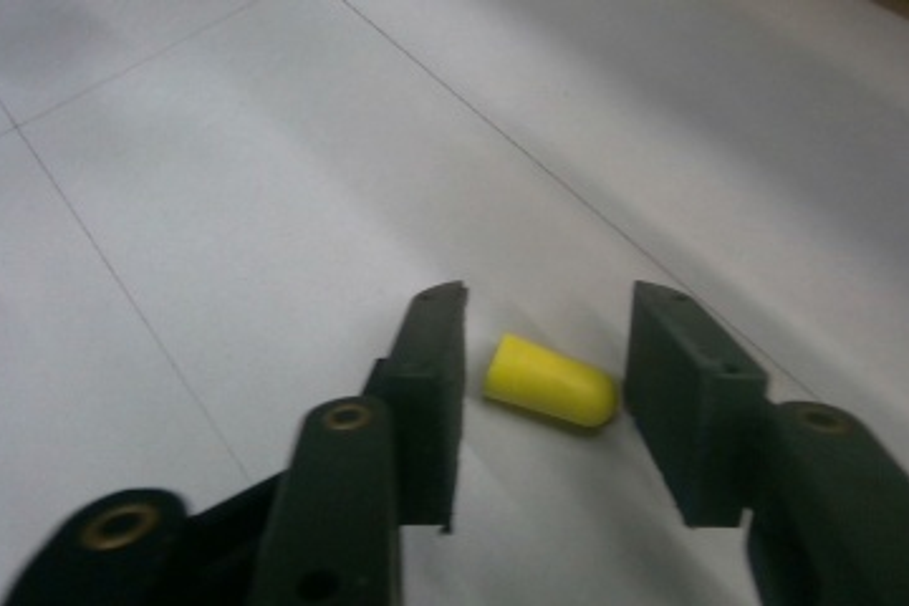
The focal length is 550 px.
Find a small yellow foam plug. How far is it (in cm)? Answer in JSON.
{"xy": [551, 380], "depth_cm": 10.0}
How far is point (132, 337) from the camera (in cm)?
11.8
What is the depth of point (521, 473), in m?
0.10
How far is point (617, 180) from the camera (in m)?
0.13
